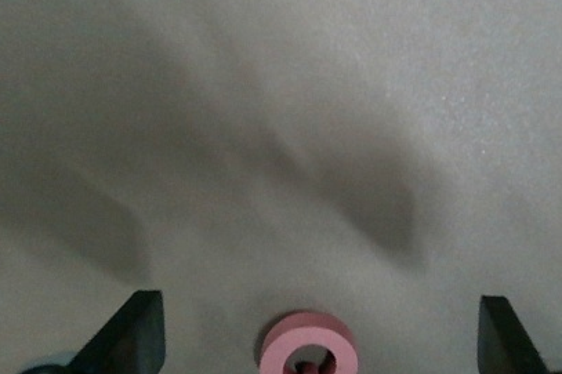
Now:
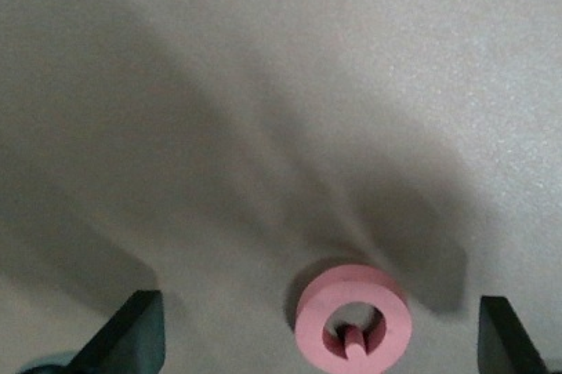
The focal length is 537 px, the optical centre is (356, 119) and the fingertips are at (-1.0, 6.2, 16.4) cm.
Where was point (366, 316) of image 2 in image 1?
[320, 354]
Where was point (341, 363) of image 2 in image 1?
out of view
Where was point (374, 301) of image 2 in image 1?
[326, 343]
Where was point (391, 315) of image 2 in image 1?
[340, 354]
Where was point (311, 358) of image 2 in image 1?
out of view
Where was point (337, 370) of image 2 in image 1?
out of view
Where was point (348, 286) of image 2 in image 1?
[304, 331]
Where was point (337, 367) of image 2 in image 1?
out of view
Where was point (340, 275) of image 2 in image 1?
[297, 321]
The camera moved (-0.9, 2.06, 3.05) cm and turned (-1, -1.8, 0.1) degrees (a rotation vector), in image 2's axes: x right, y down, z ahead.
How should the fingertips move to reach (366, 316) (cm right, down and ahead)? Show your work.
Same point in image 1: (320, 354)
Lens distortion: small
Without the rotation = (320, 354) rotated by (1, 1.8, -0.1) degrees = (338, 343)
Shift in x = 338 − 366 = -28 px
Pixels from centre = 338 − 356 = -18 px
Depth = (focal length × move right − pixels from centre × move ahead) / shift = (537 × (-0.9) − (-18) × 3.05) / (-28) = (-483.3 − (-54.9)) / (-28) = -428.4 / (-28) = 15.3 cm
Right of the camera = (x − centre x) × depth / focal length = (366 − 356) × 15.3 / 537 = 0.3 cm
Down from the camera = (y − centre y) × depth / focal length = (316 − 119) × 15.3 / 537 = 5.6 cm
Offset = (right, down, depth) − fingertips = (0.3, 5.6, 15.3) − (-1.0, 6.2, 16.4) = (1.3, -0.6, -1.1) cm
Between the fingers? yes
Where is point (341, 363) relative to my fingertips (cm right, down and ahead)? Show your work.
Same point in image 1: out of view, so can't triangulate
Estimated depth ≈ 15.1 cm
Right of the camera = (x − centre x) × depth / focal length = (341 − 356) × 15.1 / 537 = -0.4 cm
Down from the camera = (y − centre y) × depth / focal length = (363 − 119) × 15.1 / 537 = 6.9 cm
Offset = (right, down, depth) − fingertips = (-0.4, 6.9, 15.1) − (-1.0, 6.2, 16.4) = (0.6, 0.7, -1.3) cm
Between the fingers? yes
